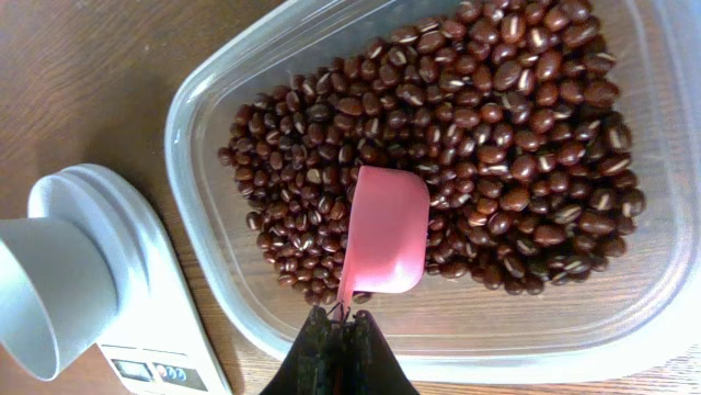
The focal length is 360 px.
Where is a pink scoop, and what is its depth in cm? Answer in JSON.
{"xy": [386, 250], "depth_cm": 10.6}
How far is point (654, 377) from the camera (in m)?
0.15
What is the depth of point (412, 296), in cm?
19.1
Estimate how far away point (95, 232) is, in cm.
25.1
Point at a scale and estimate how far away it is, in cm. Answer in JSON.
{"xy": [154, 343], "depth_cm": 29.1}
